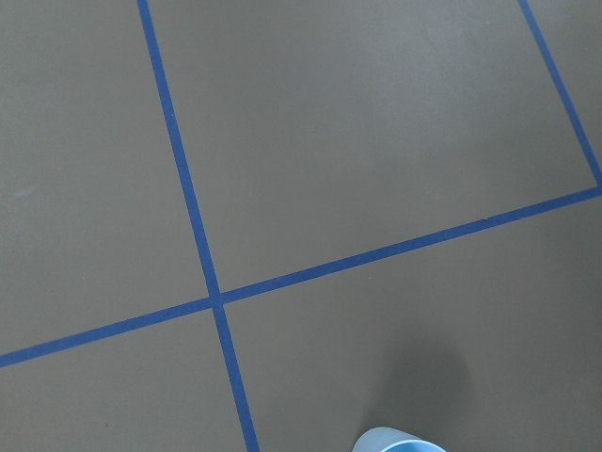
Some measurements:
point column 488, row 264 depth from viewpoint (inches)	16.9
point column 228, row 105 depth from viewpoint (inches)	17.3
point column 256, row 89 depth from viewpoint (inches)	17.6
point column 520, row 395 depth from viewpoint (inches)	16.0
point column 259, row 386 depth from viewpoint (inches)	15.2
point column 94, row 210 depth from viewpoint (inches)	16.0
